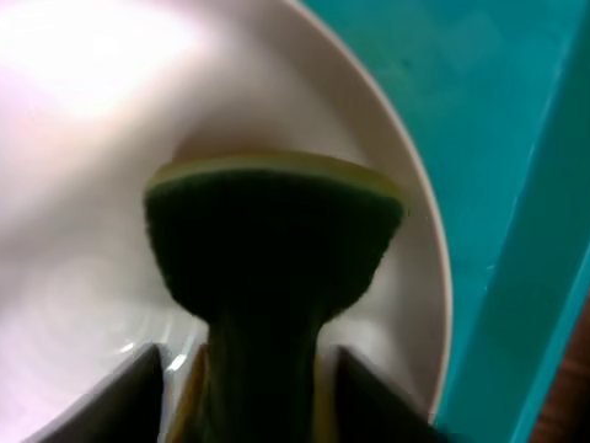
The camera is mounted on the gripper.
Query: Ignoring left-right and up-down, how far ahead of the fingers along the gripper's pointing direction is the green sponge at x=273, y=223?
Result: around 0.3 inches
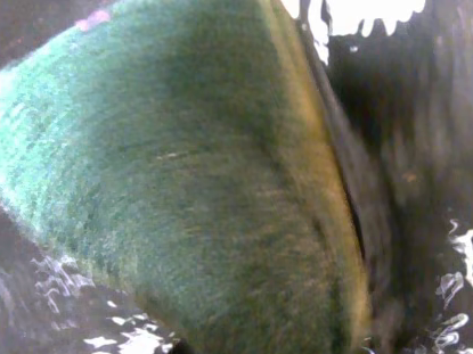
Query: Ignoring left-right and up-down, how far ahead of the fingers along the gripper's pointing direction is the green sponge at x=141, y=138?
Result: around 0.3 inches
